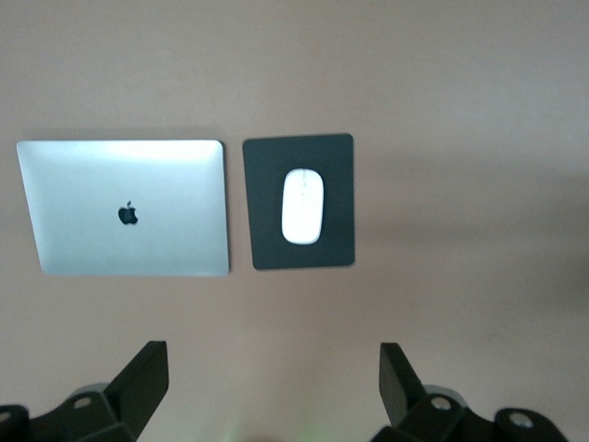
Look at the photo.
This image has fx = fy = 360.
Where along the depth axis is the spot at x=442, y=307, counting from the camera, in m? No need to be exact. 0.60 m from the camera.
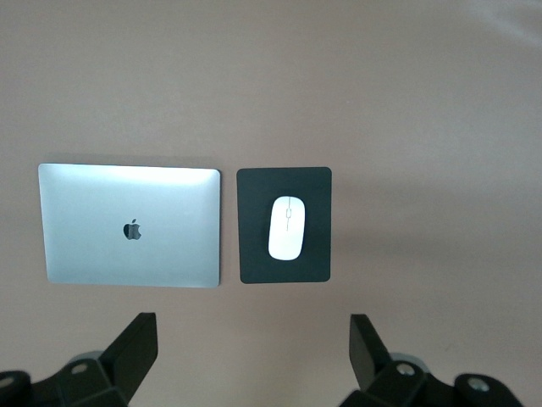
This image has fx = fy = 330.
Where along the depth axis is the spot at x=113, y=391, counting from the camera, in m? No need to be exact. 0.09 m from the camera.
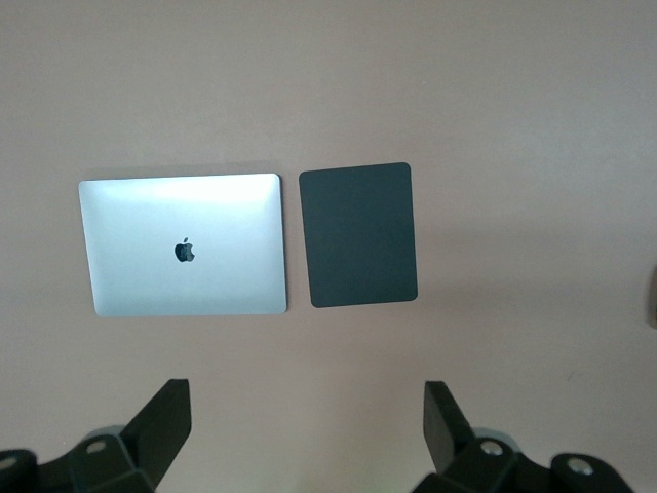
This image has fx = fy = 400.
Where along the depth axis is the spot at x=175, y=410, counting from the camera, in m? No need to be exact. 0.14 m from the camera.
